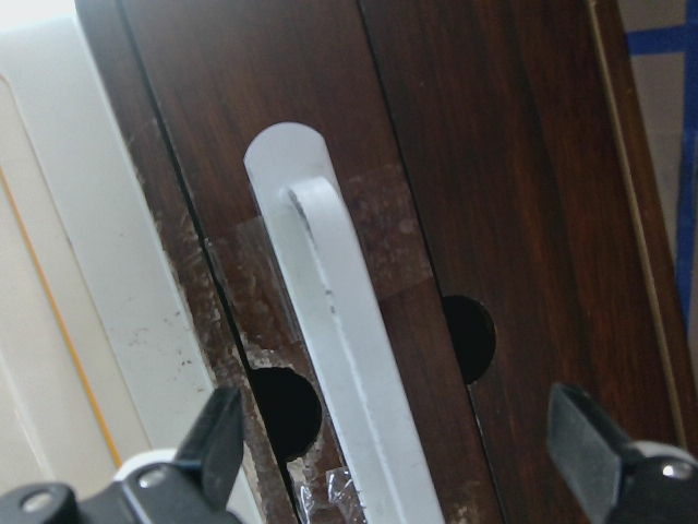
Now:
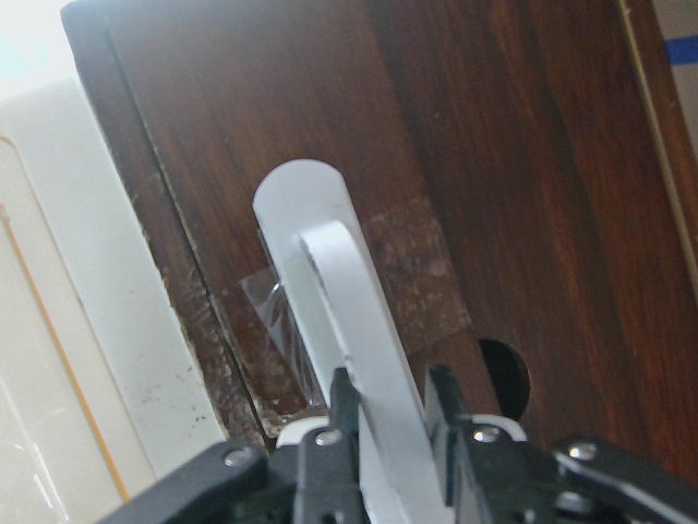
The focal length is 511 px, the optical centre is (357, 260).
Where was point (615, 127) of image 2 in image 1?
[579, 107]
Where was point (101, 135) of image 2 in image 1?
[99, 78]
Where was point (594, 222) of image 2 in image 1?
[558, 192]
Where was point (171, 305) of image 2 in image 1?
[163, 248]
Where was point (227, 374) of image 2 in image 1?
[216, 319]
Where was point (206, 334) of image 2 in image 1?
[197, 278]
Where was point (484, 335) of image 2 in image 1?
[456, 292]
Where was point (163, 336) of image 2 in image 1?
[152, 280]
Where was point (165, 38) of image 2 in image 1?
out of view
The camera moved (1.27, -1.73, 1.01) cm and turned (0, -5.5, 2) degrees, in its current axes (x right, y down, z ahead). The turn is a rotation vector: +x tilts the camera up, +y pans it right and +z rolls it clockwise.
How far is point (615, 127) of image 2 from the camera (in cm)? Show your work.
Match in image 1: (579, 107)
Lens distortion: small
With the camera's turn undone = (579, 107) rotated by (0, 5.5, -2) degrees = (634, 91)
Disparity in y = 91 - 127 = -36 px
Pixels from centre = 91 - 260 = -169 px
Depth = (focal length * move down - pixels from centre * move ahead) / disparity = (511 * (-1.73) - (-169) * 1.01) / (-36) = (-884.03 - (-170.69)) / (-36) = -713.34 / (-36) = 19.8 cm
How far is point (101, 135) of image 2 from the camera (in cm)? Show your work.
Match in image 1: (99, 78)
Lens distortion: small
With the camera's turn undone = (99, 78) rotated by (0, 5.5, -2) degrees = (152, 94)
Disparity in x = 152 - 101 = 51 px
Pixels from centre = 152 - 357 = -205 px
Depth = (focal length * move right - pixels from centre * move ahead) / disparity = (511 * 1.27 - (-205) * 1.01) / 51 = (648.97 - (-207.05)) / 51 = 856.02 / 51 = 16.8 cm
